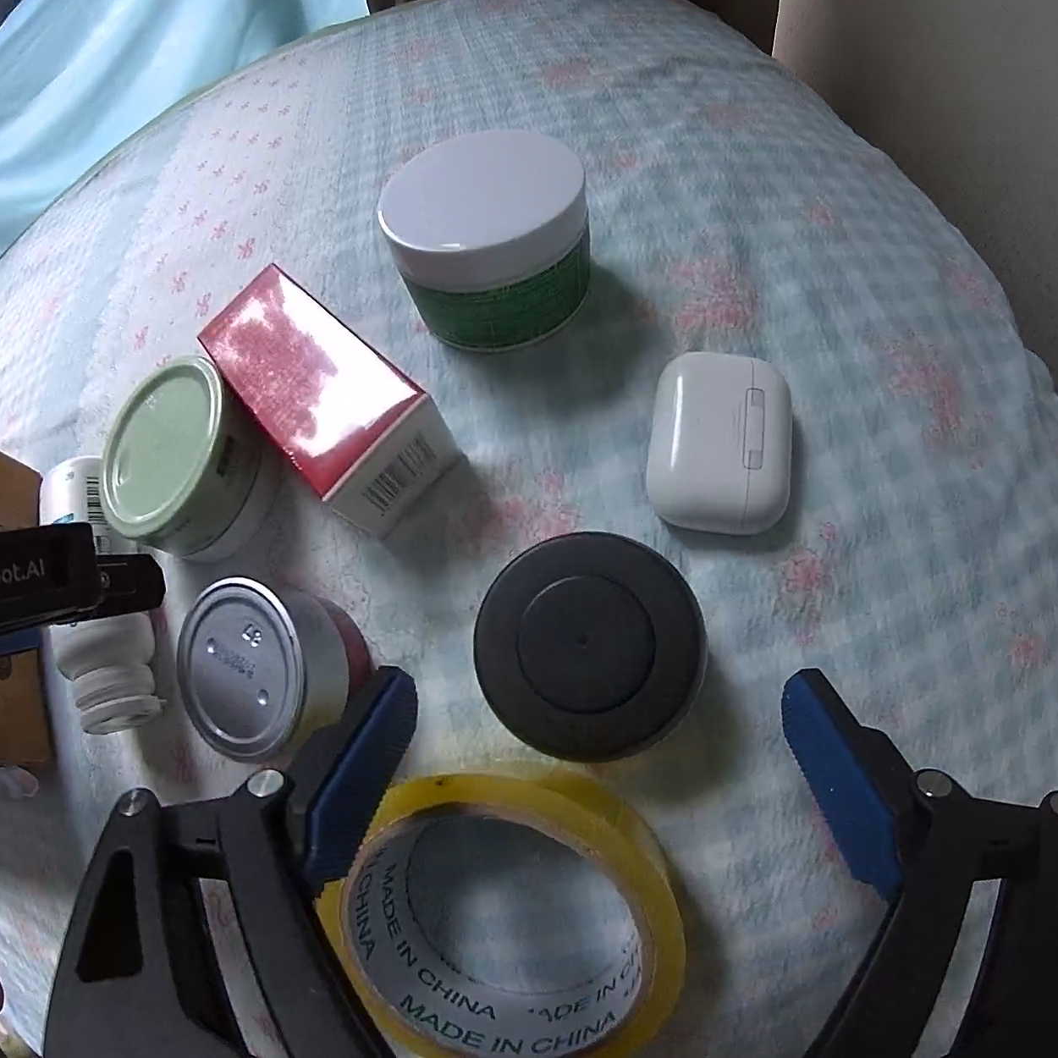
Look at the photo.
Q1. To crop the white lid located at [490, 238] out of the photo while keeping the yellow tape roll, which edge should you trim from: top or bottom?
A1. top

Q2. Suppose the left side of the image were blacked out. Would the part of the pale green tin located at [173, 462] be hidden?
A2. yes

